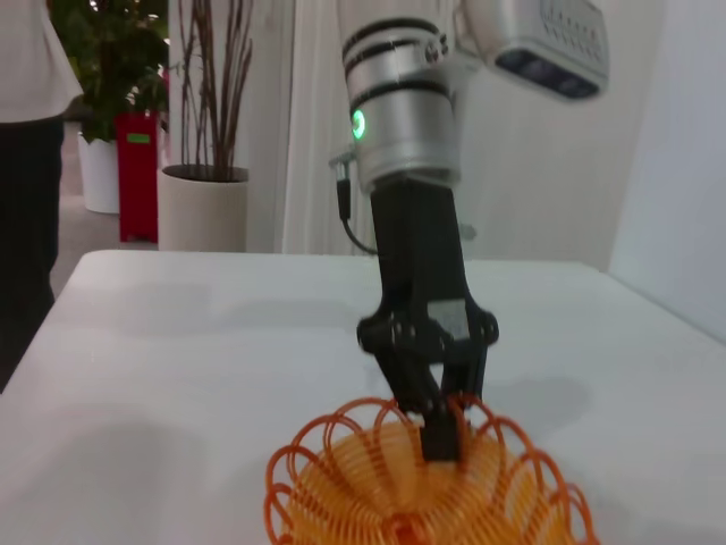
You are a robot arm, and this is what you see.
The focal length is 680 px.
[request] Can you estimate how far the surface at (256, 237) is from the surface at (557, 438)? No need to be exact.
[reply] 192 cm
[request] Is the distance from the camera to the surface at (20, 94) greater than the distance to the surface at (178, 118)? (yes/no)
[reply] No
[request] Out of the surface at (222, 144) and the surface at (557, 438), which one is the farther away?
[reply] The surface at (222, 144)
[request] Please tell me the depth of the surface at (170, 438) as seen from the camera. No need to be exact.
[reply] 41 cm
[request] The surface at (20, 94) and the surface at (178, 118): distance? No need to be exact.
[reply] 146 cm
